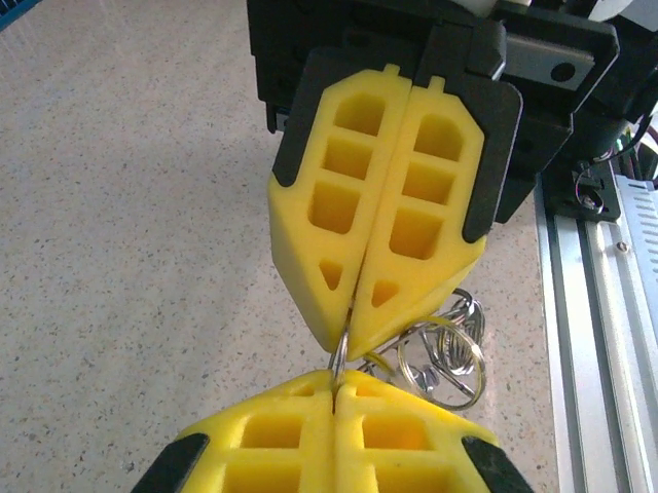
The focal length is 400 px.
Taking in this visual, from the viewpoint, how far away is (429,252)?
0.09 meters

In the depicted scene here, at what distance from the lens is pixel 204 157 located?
42.2 centimetres

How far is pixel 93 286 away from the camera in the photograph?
1.099ft

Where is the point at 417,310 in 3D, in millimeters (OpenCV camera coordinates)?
(20, 14, 88)

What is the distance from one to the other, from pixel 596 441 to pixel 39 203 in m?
0.51

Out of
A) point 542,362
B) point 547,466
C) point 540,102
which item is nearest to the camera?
point 540,102

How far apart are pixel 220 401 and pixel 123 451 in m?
0.07

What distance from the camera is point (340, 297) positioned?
0.274 ft

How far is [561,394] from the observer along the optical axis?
29.8cm

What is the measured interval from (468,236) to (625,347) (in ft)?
1.07

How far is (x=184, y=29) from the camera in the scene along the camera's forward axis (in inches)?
22.09

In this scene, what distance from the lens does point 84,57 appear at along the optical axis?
51.7 cm

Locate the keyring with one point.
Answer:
(338, 361)

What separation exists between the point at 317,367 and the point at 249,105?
32.0cm

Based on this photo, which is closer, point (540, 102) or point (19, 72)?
point (540, 102)

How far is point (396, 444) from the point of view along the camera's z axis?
72mm

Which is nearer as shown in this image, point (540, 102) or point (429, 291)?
point (429, 291)

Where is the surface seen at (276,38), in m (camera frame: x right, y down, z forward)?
(-0.016, -0.061, 0.118)
